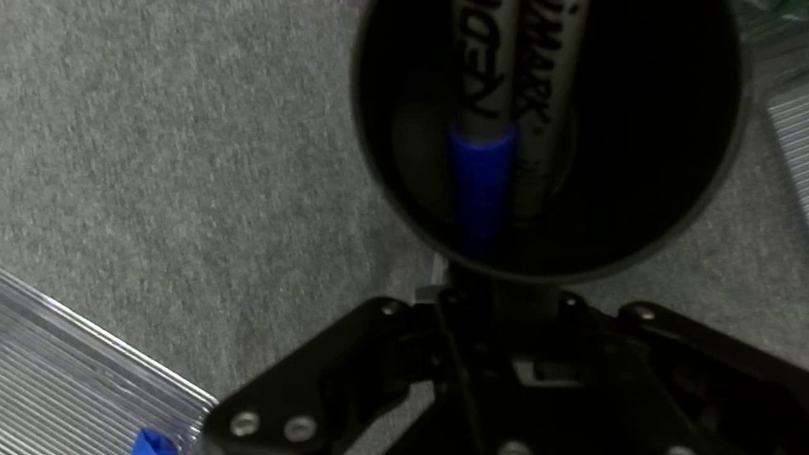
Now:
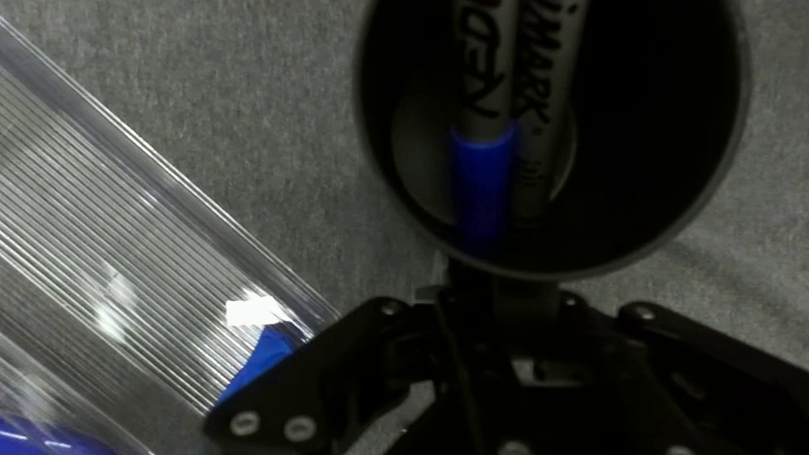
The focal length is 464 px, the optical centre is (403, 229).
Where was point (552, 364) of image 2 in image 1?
on the gripper
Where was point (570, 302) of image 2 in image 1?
on the gripper
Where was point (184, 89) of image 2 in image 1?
[30, 217]
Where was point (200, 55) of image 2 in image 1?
[36, 183]
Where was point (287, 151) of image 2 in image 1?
[132, 253]
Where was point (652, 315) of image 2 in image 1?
on the gripper
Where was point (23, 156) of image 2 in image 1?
out of view
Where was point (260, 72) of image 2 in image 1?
[91, 186]
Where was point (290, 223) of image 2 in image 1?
[151, 321]
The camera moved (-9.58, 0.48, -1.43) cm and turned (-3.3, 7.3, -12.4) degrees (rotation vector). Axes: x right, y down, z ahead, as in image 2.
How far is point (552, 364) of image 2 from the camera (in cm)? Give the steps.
Same point in image 1: it moves with the camera, so can't triangulate
Estimated depth ≈ 11.7 cm
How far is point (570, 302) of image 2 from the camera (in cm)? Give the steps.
Same point in image 1: it moves with the camera, so can't triangulate
Estimated depth ≈ 12.6 cm
